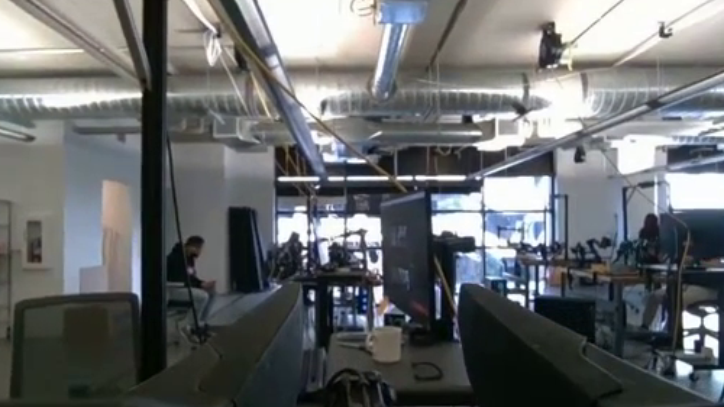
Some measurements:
(1) please estimate depth for the spot at pixel x=100, y=384
A. 107 centimetres
B. 310 centimetres
C. 182 centimetres
D. 63 centimetres
Solution: C
(2) Tell me the distance from the camera to the spot at pixel x=235, y=16.
A. 531 centimetres
B. 142 centimetres
C. 221 centimetres
D. 342 centimetres
Solution: C
(3) I want to know how far the spot at pixel x=629, y=212 is from the camera.
A. 560 centimetres
B. 379 centimetres
C. 257 centimetres
Solution: A
(4) Guess how far the spot at pixel x=675, y=322 is from the lens.
A. 684 centimetres
B. 328 centimetres
C. 988 centimetres
D. 474 centimetres
Solution: D
(5) Is the spot at pixel x=704, y=348 more than 230 centimetres from where the picture was taken?
A. Yes
B. No
Solution: A
(6) How far does the spot at pixel x=585, y=307 lie from the point of view of this shot?
A. 531 centimetres
B. 986 centimetres
Solution: A
(7) what depth is the spot at pixel x=223, y=267 at
A. 553 centimetres
B. 363 centimetres
C. 842 centimetres
D. 238 centimetres
Solution: A
(8) How long would a straight line from the spot at pixel x=235, y=16 to the spot at pixel x=704, y=348 be?
A. 528 centimetres
B. 1113 centimetres
C. 250 centimetres
D. 2349 centimetres
Solution: A
